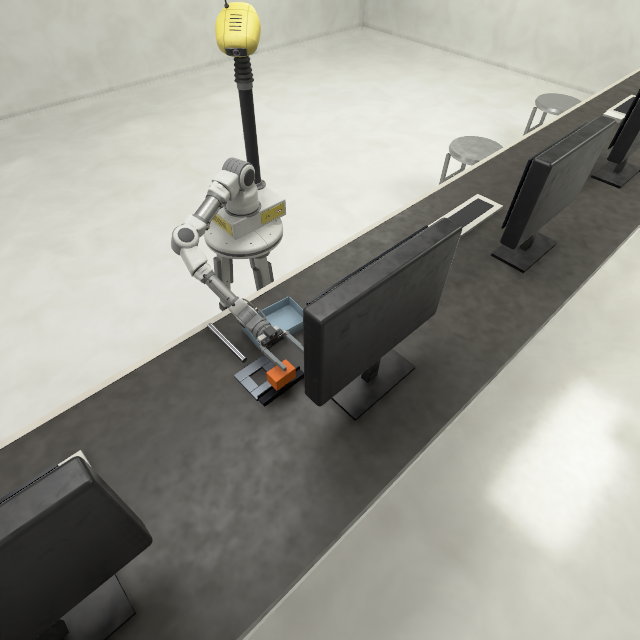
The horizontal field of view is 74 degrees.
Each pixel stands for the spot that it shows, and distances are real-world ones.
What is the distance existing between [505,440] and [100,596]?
1923 mm

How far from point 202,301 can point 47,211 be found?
5.909 feet

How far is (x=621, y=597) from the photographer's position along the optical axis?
5.765 ft

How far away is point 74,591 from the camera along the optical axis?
0.83m

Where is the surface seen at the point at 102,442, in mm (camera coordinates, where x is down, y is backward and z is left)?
(369, -1278, 656)

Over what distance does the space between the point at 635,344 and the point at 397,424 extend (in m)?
2.20

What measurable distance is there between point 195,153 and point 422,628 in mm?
4194

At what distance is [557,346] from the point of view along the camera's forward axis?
264.7cm

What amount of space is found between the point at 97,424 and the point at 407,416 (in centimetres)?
97.2

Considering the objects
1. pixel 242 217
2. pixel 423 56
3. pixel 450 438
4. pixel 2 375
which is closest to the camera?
pixel 242 217

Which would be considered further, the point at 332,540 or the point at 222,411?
the point at 222,411

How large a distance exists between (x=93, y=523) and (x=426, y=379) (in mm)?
1048

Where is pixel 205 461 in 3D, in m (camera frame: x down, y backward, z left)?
(0.415, -1.244, 0.336)

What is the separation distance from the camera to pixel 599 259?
1.89 m

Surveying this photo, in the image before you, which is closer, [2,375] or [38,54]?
[2,375]

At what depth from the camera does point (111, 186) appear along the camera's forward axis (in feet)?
12.49

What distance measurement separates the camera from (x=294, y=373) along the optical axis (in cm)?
136.3

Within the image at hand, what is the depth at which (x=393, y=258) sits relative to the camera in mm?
1067

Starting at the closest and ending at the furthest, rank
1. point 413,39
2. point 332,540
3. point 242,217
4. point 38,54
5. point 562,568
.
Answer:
point 332,540, point 242,217, point 562,568, point 38,54, point 413,39

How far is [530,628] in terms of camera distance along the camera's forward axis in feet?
5.52

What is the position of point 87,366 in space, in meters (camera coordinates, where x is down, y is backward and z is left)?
(0.273, -2.493, 1.368)

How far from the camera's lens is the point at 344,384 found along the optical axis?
1.21 m

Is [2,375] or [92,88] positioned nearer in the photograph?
[2,375]
